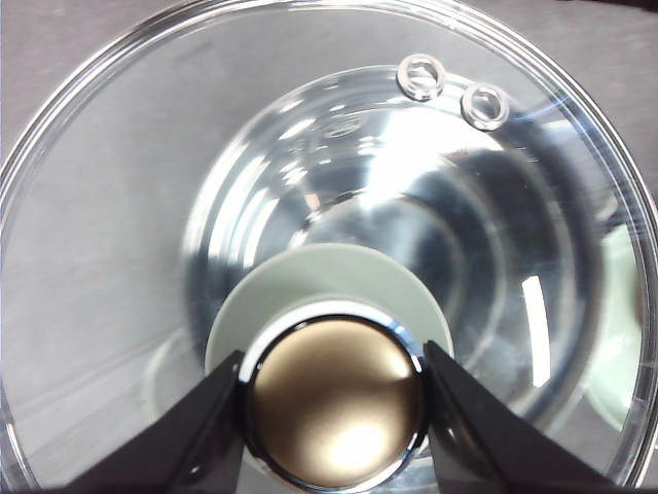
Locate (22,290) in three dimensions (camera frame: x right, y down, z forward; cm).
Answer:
(-25.5, 3.5, 37.9)

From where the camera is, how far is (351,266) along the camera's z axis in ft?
0.394

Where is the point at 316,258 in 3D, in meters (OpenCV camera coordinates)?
(-0.005, 0.003, 0.121)

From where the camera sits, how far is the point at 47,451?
0.371 metres

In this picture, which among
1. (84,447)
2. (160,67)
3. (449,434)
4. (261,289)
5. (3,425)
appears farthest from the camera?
(160,67)

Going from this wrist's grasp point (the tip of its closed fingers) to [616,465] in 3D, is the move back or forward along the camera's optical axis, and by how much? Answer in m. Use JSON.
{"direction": "forward", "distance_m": 0.047}

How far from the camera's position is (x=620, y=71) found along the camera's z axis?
42.7cm

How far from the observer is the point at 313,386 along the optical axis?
0.337 feet

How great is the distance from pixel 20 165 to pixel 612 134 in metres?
0.198

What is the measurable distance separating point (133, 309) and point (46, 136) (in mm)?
260

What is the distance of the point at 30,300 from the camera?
1.244 feet

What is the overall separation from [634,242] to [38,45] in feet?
1.505

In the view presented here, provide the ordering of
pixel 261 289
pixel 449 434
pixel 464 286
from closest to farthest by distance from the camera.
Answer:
1. pixel 449 434
2. pixel 261 289
3. pixel 464 286

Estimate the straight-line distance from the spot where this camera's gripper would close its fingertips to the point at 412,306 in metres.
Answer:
0.028

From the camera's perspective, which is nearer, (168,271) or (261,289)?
(261,289)

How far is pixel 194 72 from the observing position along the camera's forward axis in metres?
0.403

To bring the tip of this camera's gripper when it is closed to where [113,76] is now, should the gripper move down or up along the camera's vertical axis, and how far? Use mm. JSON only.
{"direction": "up", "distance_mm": 84}

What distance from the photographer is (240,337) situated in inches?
4.79

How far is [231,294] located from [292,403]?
37 mm

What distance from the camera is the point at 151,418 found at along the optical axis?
379 millimetres

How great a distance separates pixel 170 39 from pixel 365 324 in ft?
0.371

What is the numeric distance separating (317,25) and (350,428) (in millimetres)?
389

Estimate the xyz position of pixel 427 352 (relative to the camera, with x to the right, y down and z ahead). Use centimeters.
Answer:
(2.2, 2.5, 11.3)

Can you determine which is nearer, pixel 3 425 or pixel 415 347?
pixel 415 347

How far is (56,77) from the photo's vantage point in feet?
1.297

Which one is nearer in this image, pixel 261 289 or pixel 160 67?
pixel 261 289

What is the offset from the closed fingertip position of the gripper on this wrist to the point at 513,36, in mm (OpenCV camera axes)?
(58, -100, 34)
